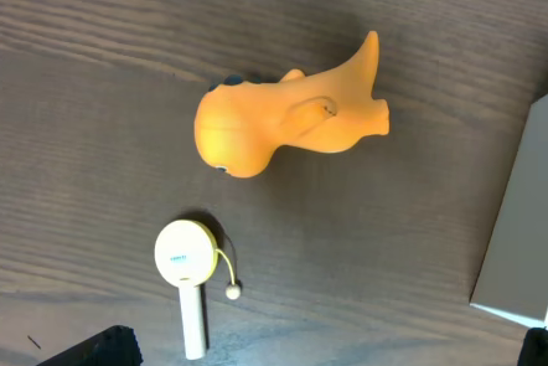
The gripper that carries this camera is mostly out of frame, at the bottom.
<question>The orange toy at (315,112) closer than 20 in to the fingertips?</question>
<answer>yes</answer>
